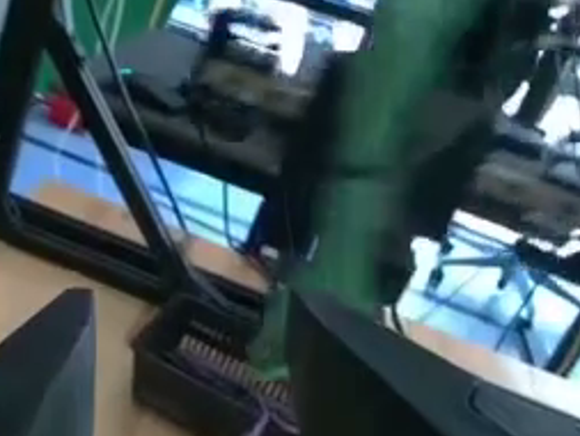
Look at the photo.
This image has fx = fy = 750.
the spot at (319, 430) distance to camera: 9 cm
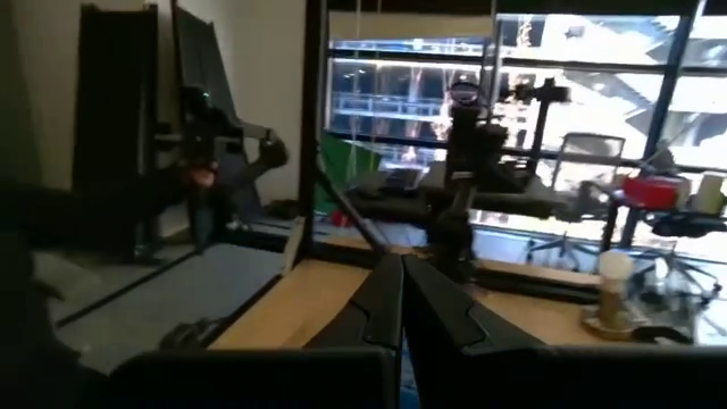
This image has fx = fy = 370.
the spot at (604, 97) distance to camera: 330 cm
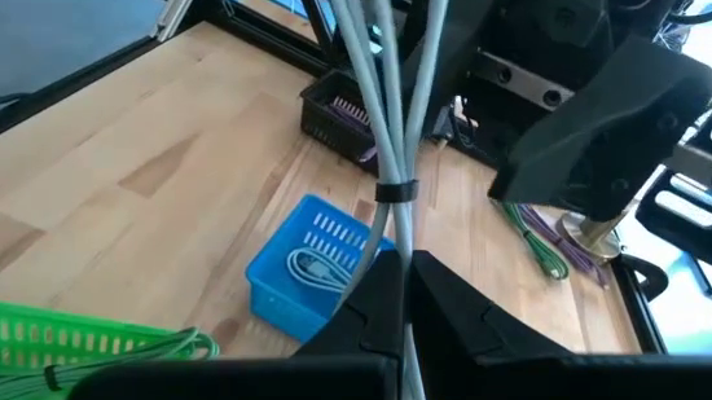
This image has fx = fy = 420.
the spot at (584, 280) distance to camera: 58 cm
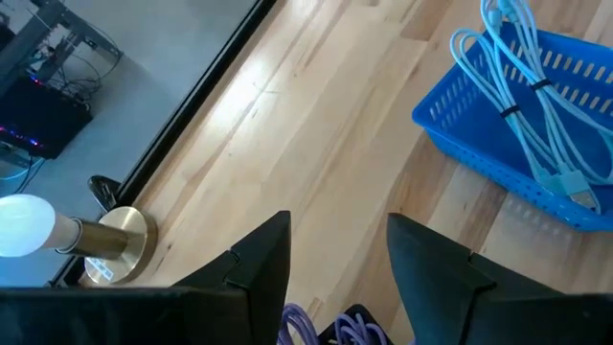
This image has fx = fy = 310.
the spot at (306, 200) distance to camera: 33 cm
